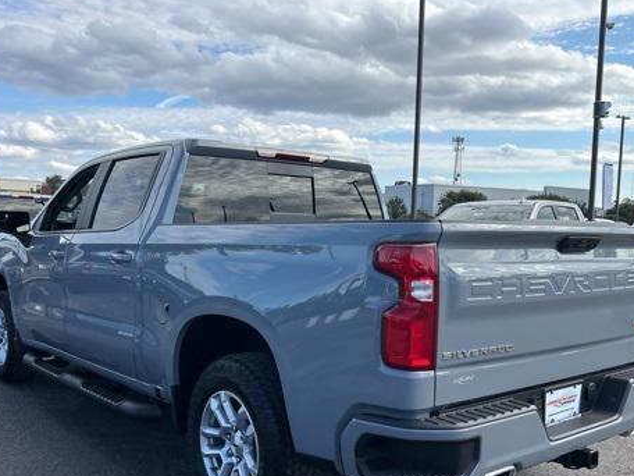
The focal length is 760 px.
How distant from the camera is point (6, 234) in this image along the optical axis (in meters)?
6.50

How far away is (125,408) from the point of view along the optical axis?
13.9 ft

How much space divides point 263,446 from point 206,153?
75.3 inches

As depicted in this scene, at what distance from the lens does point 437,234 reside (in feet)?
9.24

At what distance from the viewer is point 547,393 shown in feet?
10.6

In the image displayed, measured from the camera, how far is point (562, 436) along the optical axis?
323cm

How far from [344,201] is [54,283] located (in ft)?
7.01

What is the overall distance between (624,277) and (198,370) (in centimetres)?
227

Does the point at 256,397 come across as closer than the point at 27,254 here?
Yes

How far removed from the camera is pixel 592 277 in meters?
3.48

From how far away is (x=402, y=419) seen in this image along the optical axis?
2.77 metres

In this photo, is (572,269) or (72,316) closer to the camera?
(572,269)

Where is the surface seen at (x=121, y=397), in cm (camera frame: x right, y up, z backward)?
(-116, -95, -451)

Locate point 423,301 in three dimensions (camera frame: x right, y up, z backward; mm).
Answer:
(394, -235, -2793)

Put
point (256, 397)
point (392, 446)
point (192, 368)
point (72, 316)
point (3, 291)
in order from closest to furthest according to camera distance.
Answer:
point (392, 446) < point (256, 397) < point (192, 368) < point (72, 316) < point (3, 291)

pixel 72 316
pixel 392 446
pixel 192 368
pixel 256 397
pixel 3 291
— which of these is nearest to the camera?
pixel 392 446

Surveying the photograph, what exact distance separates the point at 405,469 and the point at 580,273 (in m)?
1.25

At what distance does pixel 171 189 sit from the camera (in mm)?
4364

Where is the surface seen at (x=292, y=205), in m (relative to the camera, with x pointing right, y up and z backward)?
(-0.15, 0.21, -4.86)

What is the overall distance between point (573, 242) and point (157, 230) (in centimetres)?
221

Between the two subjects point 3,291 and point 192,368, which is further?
point 3,291

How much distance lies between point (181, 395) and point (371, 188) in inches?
84.1

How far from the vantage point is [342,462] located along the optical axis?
2911 mm
